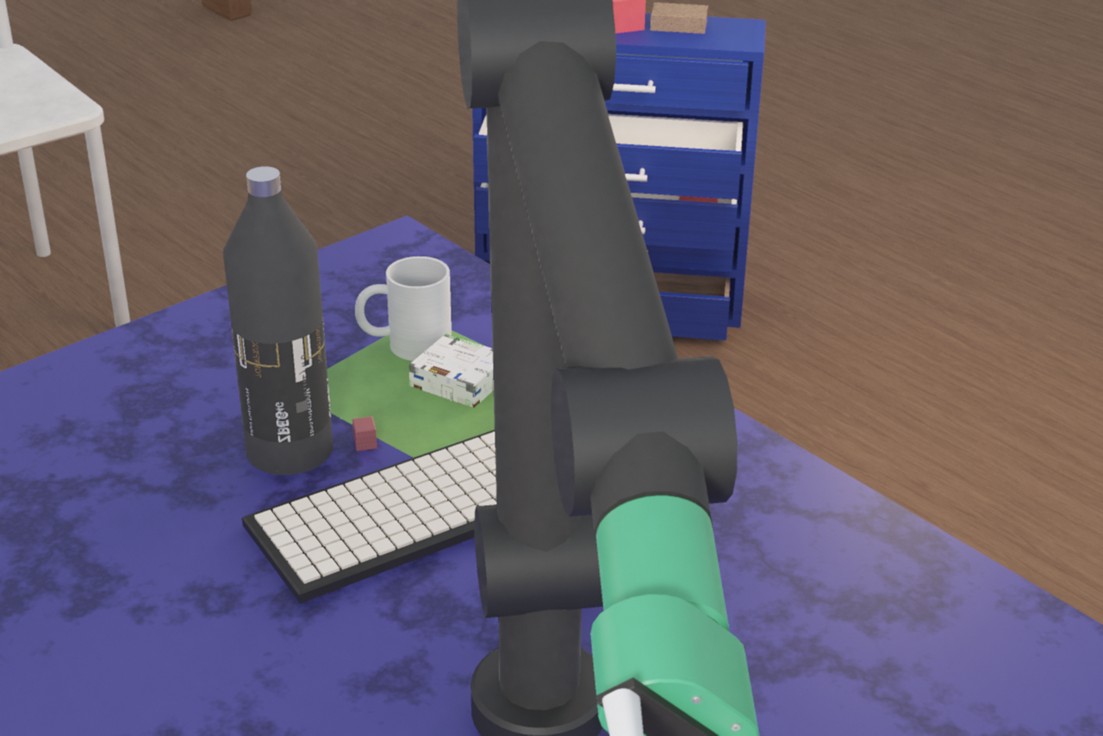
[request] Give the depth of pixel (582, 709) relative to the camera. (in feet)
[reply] Around 4.3 ft.
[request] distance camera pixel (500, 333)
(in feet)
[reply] Depth: 3.8 ft.
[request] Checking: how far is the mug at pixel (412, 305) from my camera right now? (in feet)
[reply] Its depth is about 5.8 ft.
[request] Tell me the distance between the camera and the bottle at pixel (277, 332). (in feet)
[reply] 5.1 ft.
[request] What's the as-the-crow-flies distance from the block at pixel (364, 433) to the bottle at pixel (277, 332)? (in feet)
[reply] I get 0.5 ft.
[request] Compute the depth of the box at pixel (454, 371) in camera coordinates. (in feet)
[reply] It's 5.7 ft away.
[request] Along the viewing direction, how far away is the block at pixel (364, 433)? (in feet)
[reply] I'd estimate 5.4 ft.
